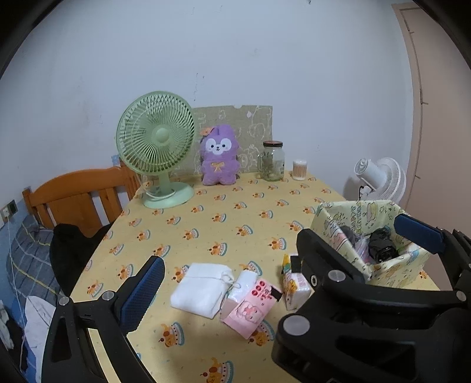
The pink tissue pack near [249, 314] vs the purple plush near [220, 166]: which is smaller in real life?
the pink tissue pack
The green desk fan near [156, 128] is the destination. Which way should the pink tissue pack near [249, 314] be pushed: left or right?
left
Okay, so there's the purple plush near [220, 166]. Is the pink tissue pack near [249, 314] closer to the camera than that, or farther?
closer
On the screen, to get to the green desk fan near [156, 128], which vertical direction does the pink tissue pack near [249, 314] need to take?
up
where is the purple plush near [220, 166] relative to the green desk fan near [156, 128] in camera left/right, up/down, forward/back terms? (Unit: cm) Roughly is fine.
right by 13 centimetres; down by 5 centimetres; forward by 25 centimetres
